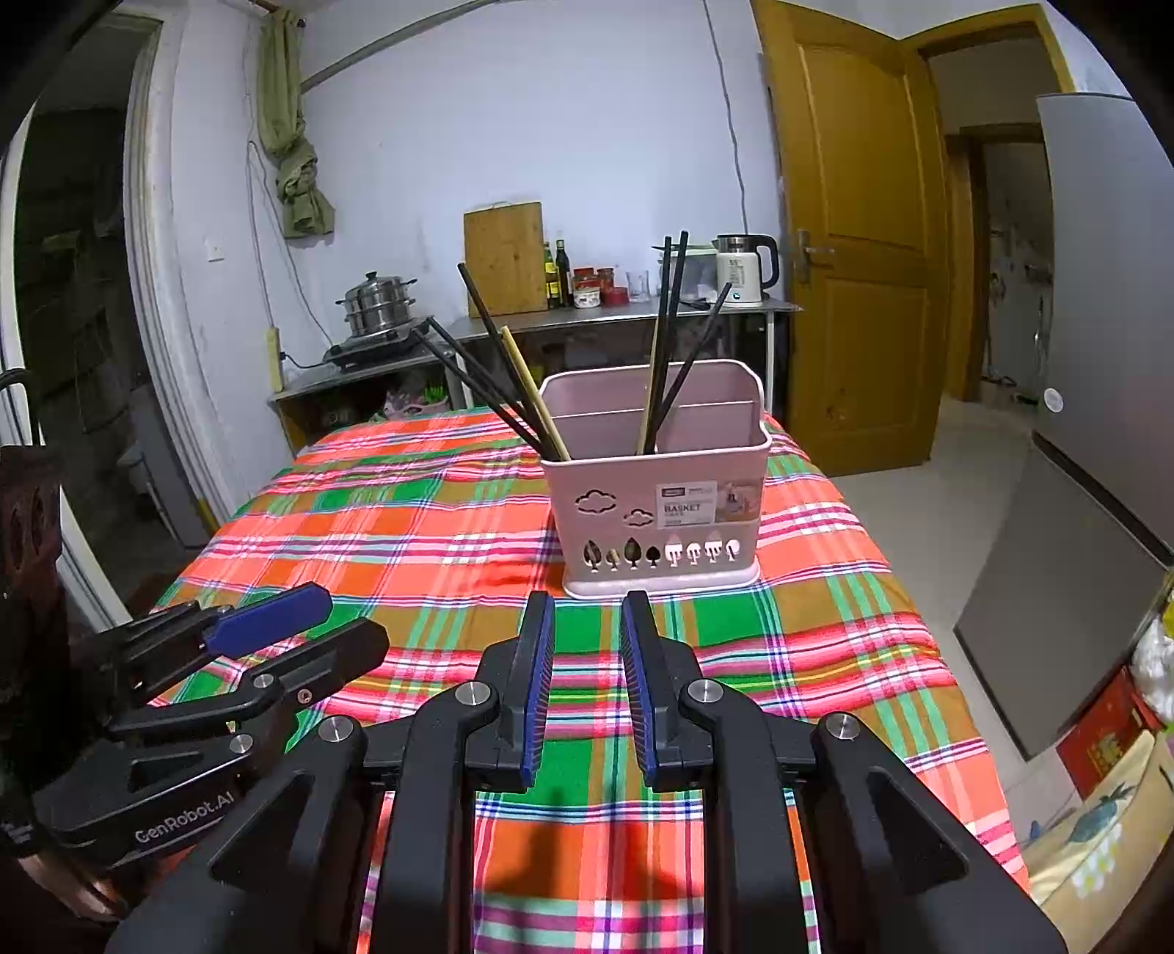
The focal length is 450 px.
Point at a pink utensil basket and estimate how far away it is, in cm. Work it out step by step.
Location: (666, 521)
Edge pixels: (549, 487), (764, 471)
Span in the image = sqrt((764 - 549)**2 + (487 - 471)**2) = 216 px
Actual span ~ 13.4 cm
Distance from the camera = focal length * actual span / span in the image = 450 * 13.4 / 216 = 27.9 cm
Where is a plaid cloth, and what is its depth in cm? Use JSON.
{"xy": [425, 528], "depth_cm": 42.4}
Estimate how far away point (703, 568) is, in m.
0.307
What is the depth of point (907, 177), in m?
1.032
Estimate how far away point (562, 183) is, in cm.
142.0
